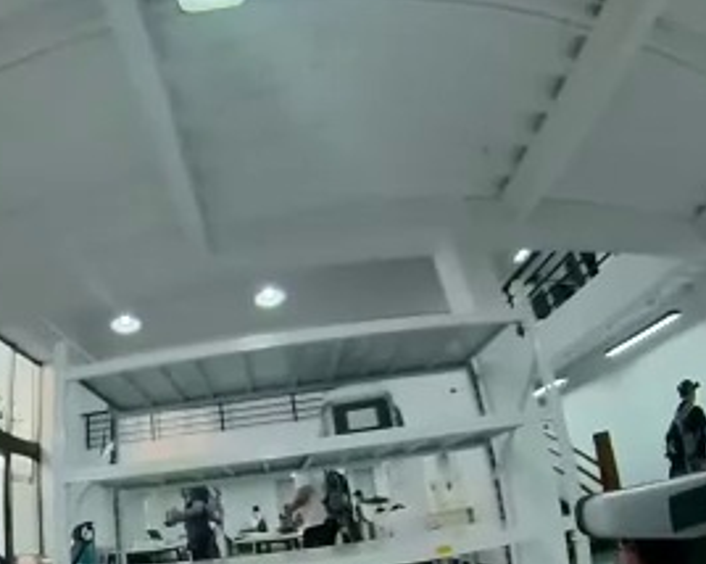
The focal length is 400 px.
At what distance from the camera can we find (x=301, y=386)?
6.537 feet

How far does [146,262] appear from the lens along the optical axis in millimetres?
2268

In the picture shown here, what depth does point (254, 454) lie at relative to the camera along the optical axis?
1.24m

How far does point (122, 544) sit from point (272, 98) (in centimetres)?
220.3

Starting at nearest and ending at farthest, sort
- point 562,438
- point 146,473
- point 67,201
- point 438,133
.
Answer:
point 146,473 < point 562,438 < point 67,201 < point 438,133

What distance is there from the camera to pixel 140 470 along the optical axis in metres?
1.13

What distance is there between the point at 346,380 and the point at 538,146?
1684mm

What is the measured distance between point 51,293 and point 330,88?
1.98 m

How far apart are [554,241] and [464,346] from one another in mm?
1282

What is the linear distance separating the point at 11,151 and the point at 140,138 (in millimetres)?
602

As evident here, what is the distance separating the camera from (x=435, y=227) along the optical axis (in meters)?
2.60

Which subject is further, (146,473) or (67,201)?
(67,201)

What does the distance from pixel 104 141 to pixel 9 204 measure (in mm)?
647

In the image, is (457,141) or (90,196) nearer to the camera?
(90,196)

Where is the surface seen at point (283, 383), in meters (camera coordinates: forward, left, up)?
(1.930, 0.332, -0.489)

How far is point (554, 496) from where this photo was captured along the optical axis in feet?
5.78

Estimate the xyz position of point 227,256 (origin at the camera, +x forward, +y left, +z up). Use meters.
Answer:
(2.307, 0.699, 0.168)

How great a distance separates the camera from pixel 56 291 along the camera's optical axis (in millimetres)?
2134

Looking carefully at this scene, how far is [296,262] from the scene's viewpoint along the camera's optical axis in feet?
8.04

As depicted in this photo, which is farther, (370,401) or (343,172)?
(343,172)

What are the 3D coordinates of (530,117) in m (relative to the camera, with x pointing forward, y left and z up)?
(2.272, -0.954, 0.906)

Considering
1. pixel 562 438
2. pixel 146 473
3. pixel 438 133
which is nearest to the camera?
pixel 146 473

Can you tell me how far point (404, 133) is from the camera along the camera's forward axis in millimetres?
2213
